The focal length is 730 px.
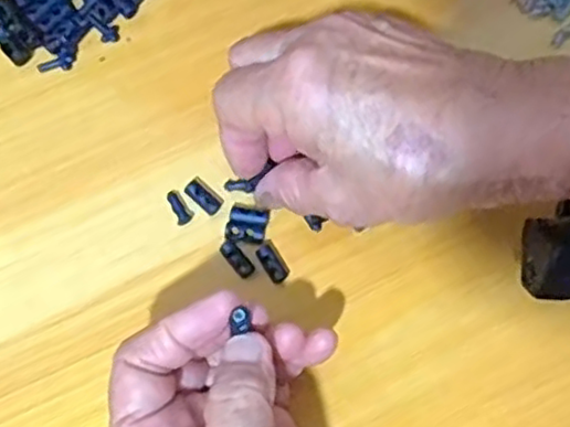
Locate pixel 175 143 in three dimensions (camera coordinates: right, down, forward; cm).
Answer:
(-5.4, -3.4, 35.9)

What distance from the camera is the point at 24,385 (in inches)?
12.98

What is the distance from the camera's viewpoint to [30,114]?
360 mm

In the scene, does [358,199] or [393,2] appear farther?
[393,2]

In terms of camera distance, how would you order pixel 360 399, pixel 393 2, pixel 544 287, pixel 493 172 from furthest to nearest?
pixel 393 2 > pixel 360 399 > pixel 544 287 > pixel 493 172

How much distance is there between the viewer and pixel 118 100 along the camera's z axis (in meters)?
0.363

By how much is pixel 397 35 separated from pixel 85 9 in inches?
6.58

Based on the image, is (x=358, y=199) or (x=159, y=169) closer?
(x=358, y=199)

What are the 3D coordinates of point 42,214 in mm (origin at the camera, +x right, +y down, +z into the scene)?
(-116, 1, 348)

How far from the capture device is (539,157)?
0.256m

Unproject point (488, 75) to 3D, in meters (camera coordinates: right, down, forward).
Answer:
(0.075, -0.051, 0.274)

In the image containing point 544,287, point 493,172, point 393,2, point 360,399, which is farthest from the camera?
point 393,2

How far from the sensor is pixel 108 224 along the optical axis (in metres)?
0.348

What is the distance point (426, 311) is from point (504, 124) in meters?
0.114

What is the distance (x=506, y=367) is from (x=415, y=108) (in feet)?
0.460

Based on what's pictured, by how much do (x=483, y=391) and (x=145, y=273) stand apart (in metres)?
0.167

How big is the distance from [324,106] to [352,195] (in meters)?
0.038

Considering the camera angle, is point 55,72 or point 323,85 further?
point 55,72

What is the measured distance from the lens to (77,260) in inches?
13.52

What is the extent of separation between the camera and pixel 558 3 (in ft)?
1.244

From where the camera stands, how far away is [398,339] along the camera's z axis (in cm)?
33.9

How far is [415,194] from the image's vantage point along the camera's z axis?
270 millimetres

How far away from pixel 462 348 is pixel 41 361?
0.196 meters
